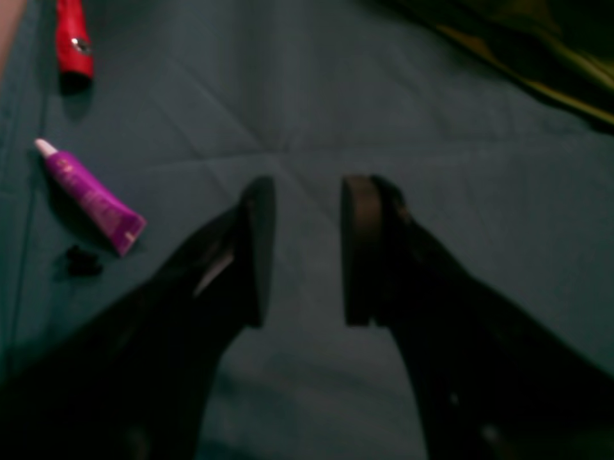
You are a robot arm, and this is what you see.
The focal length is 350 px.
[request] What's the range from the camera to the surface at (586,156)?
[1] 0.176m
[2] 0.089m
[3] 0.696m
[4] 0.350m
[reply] [1] 0.176m
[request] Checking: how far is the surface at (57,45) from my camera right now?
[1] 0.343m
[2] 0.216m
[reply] [2] 0.216m
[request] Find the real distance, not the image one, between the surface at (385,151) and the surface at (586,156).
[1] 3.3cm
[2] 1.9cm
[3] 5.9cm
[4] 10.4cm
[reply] [4] 10.4cm
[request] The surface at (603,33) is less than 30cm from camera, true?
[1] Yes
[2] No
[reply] [1] Yes
